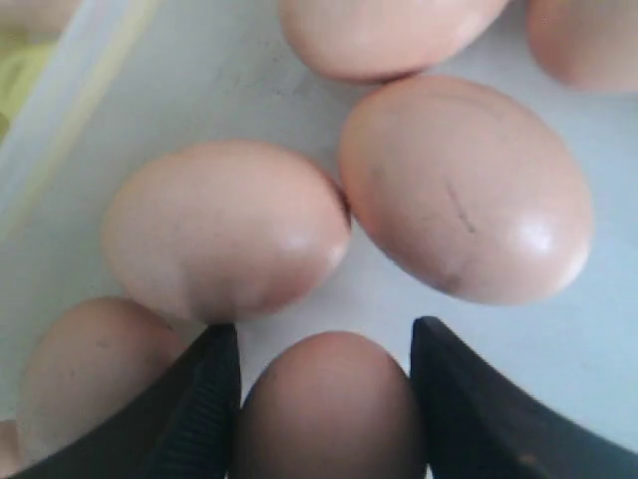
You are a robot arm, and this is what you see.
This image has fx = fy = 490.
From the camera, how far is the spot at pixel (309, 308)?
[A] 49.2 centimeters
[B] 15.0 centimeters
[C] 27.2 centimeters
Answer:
B
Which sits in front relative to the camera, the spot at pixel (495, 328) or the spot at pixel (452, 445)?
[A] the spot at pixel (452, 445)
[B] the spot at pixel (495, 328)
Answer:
A
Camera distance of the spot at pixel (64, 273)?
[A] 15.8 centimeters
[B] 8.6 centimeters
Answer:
A
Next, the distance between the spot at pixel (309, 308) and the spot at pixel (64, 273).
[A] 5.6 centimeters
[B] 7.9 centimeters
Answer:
B
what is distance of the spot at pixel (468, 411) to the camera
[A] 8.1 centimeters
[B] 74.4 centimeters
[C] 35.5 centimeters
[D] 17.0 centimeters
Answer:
A
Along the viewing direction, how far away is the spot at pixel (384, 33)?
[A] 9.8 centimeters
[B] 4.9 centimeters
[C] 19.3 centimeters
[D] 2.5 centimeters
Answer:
A
